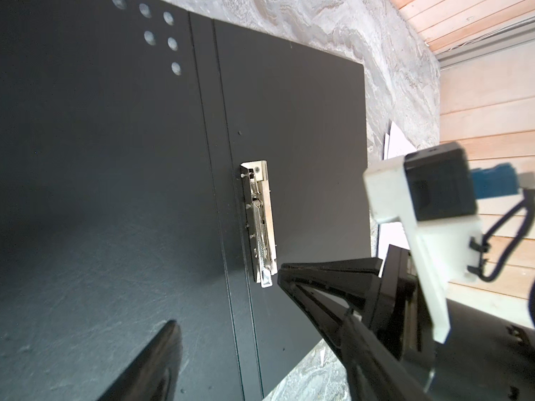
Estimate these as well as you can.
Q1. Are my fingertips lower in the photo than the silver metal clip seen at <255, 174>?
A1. Yes.

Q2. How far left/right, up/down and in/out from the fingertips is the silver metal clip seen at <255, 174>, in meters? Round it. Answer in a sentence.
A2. I can touch the silver metal clip seen at <255, 174> with my fingertips by moving 0.00 meters to the left, 0.01 meters up and 0.13 meters forward.

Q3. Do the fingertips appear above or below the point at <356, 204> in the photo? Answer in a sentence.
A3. The fingertips appear below the point at <356, 204> in the photo.

